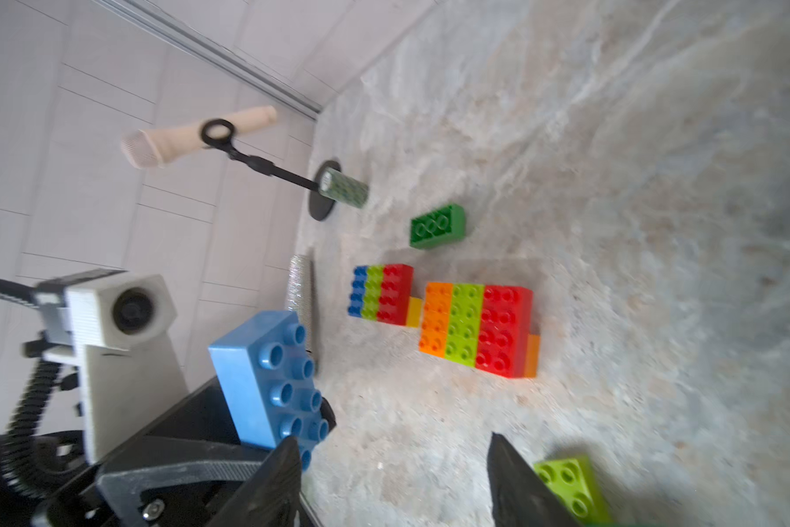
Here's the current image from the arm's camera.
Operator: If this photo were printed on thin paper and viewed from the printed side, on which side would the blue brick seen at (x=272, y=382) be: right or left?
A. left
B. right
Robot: A.
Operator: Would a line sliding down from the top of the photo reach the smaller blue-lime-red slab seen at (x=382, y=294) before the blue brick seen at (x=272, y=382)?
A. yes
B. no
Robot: A.
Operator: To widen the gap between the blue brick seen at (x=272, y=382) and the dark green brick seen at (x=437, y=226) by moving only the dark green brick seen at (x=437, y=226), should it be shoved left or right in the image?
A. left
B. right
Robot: B.
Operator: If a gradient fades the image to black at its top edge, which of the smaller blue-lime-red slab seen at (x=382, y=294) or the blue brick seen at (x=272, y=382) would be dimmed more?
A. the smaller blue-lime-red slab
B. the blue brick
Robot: A.
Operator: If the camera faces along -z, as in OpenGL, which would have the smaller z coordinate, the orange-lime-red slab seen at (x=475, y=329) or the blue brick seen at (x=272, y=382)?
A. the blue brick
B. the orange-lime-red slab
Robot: B.
